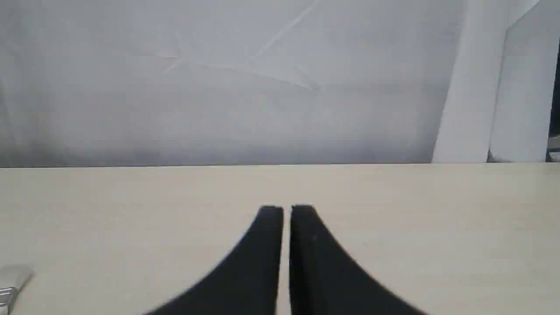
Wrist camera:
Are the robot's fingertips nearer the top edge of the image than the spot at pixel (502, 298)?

Yes.

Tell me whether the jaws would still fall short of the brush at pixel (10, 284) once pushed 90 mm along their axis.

Yes.

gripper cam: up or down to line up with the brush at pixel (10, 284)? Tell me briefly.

The answer is down.

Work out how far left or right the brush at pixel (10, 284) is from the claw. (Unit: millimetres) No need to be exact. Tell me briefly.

Maybe 287 mm to the left.

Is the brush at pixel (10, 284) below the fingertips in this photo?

Yes.

